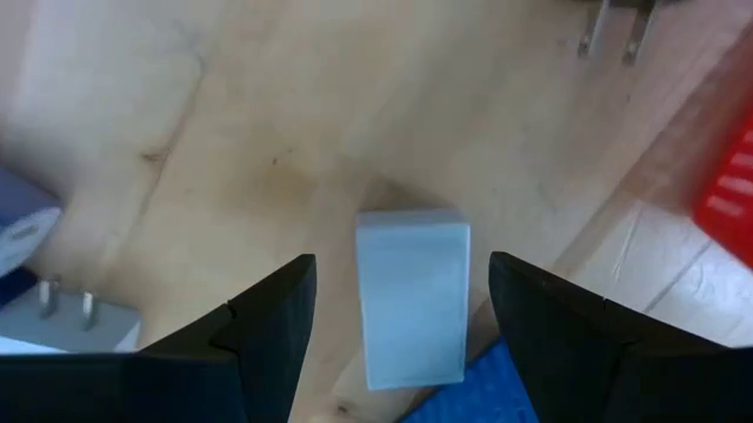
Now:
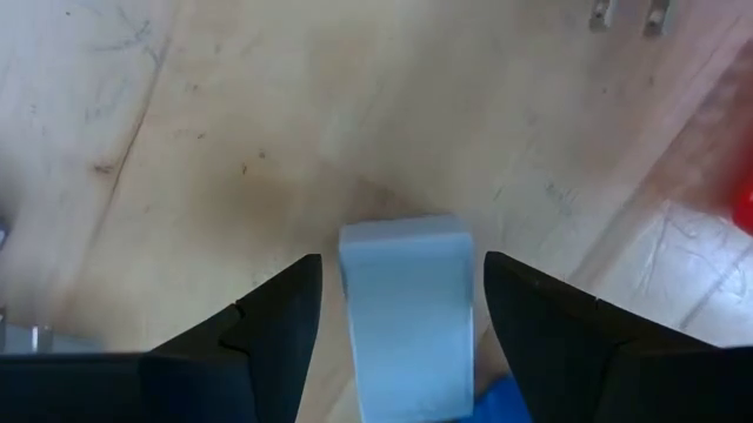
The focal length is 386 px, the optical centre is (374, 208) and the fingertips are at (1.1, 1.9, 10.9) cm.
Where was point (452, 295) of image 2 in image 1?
[451, 276]
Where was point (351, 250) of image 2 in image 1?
[364, 235]
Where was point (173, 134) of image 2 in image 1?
[213, 129]
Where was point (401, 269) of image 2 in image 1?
[408, 252]
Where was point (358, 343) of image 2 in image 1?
[368, 316]
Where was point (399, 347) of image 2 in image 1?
[403, 319]
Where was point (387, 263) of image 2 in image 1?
[396, 247]
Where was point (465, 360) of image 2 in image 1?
[459, 331]
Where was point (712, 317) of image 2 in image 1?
[672, 303]
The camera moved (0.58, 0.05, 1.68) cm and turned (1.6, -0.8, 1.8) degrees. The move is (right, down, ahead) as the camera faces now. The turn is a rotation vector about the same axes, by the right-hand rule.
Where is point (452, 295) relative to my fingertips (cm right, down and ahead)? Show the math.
Match in image 1: (451, 276)
Lens distortion: small
Without the rotation = (451, 276) rotated by (-1.6, 0.8, -1.8) degrees = (459, 285)
Parallax in y = 285 - 295 = -10 px
Pixels from centre = 285 - 208 = 77 px
Depth = (focal length * move down - pixels from centre * move ahead) / parallax = (386 * 0.05 - 77 * 1.68) / (-10) = (19.3 - 129.36) / (-10) = -110.06 / (-10) = 11.0 cm
Right of the camera = (x - centre x) * depth / focal length = (452 - 374) * 11.0 / 386 = 2.2 cm
Down from the camera = (y - centre y) * depth / focal length = (295 - 208) * 11.0 / 386 = 2.5 cm
From the fingertips = (right, down, depth) - fingertips = (2.2, 2.5, 11.0) - (1.1, 1.9, 10.9) = (1.1, 0.6, 0.1) cm
Would the fingertips close on that exact spot? yes
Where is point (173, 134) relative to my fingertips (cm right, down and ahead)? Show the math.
Match in image 1: (213, 129)
Lens distortion: small
Without the rotation = (213, 129) rotated by (-1.6, 0.8, -1.8) degrees = (218, 146)
Parallax in x = 218 - 173 = 45 px
Pixels from centre = 218 - 374 = -156 px
Depth = (focal length * move right - pixels from centre * move ahead) / parallax = (386 * 0.58 - (-156) * 1.68) / 45 = (223.88 - (-262.08)) / 45 = 485.96 / 45 = 10.8 cm
Right of the camera = (x - centre x) * depth / focal length = (173 - 374) * 10.8 / 386 = -5.6 cm
Down from the camera = (y - centre y) * depth / focal length = (134 - 208) * 10.8 / 386 = -2.1 cm
From the fingertips = (right, down, depth) - fingertips = (-5.6, -2.1, 10.8) - (1.1, 1.9, 10.9) = (-6.7, -4.0, -0.1) cm
Would the fingertips close on that exact spot? no
